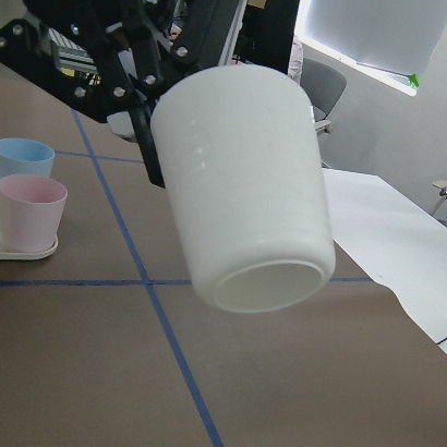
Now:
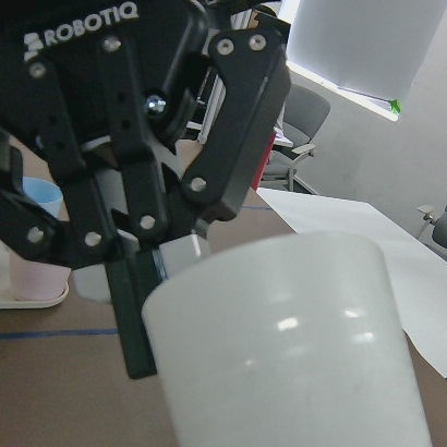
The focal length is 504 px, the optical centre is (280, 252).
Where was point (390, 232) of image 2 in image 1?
[398, 204]
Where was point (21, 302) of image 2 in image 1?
[12, 254]
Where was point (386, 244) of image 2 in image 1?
[392, 215]
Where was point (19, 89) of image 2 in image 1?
moved
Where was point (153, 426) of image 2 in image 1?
[130, 367]
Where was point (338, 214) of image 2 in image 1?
[345, 185]
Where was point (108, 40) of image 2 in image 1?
out of view
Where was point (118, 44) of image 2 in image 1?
out of view
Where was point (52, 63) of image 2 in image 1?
out of view
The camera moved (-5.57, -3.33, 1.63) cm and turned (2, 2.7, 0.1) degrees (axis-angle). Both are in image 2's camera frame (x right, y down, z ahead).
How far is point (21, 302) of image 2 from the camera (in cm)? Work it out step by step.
Match in image 1: (12, 254)
Lens distortion: small
Corrected for the turn = (12, 254) rotated by (-2, -2.7, -0.1) degrees = (-19, 272)
Parallax in x = -19 - 21 = -40 px
Pixels from centre = -19 - 280 = -299 px
Depth = (focal length * move right - pixels from centre * move ahead) / parallax = (504 * (-5.57) - (-299) * 1.63) / (-40) = (-2807.28 - (-487.37)) / (-40) = -2319.91 / (-40) = 58.0 cm
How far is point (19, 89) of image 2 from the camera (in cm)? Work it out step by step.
Match in image 1: it moved, so can't triangulate
Depth: about 18.0 cm
